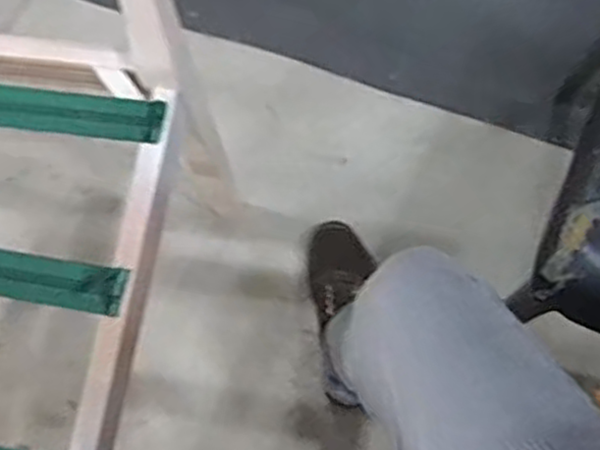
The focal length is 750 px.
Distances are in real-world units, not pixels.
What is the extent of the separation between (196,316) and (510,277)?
491 mm

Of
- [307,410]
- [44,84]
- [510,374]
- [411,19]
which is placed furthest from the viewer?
[411,19]

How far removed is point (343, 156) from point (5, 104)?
0.538 metres

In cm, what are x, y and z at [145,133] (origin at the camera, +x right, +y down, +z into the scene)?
(-15.2, -9.0, 76.0)

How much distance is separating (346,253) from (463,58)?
1.501ft

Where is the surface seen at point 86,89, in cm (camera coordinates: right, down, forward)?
(-21.8, -13.7, 79.0)

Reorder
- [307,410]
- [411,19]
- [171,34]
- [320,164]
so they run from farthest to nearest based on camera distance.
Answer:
[411,19], [320,164], [307,410], [171,34]

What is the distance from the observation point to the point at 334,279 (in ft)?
3.584

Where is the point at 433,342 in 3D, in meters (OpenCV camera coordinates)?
(0.104, 0.091, 0.577)

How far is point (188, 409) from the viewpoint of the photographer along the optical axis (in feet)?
3.555

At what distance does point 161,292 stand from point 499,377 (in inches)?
26.22

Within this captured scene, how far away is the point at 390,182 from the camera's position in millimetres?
1187

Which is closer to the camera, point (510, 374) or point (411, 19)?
point (510, 374)

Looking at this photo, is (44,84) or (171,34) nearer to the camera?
(171,34)

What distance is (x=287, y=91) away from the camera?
120.5 centimetres

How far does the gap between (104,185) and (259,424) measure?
0.454 m

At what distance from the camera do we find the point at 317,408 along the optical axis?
1074 mm

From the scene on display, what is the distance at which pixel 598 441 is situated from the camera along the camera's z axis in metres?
0.510

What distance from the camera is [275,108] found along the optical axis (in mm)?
1202

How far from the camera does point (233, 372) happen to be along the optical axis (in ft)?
3.592

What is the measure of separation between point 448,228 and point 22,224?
2.222 ft

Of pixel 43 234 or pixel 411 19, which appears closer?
pixel 43 234

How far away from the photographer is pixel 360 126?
118.8 centimetres
